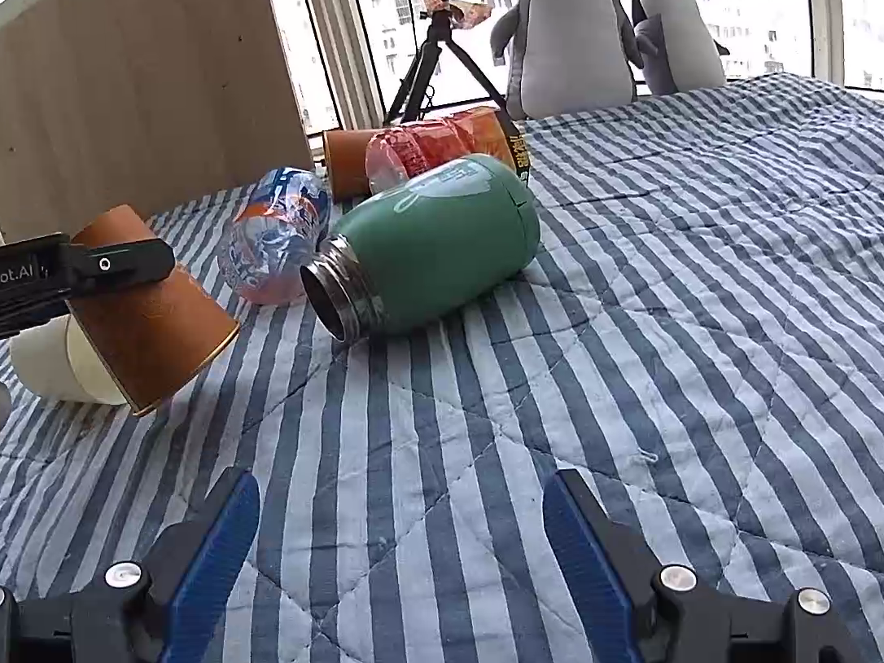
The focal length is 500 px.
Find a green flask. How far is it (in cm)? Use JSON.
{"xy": [430, 243], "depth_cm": 23.8}
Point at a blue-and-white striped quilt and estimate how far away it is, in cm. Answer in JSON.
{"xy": [778, 324], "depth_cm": 20.0}
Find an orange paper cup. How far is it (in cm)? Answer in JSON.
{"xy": [154, 335], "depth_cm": 19.7}
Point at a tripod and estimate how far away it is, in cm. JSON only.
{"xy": [412, 92], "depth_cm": 55.0}
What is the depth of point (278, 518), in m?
0.18
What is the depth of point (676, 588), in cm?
6.5
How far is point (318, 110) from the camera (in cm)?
68.1
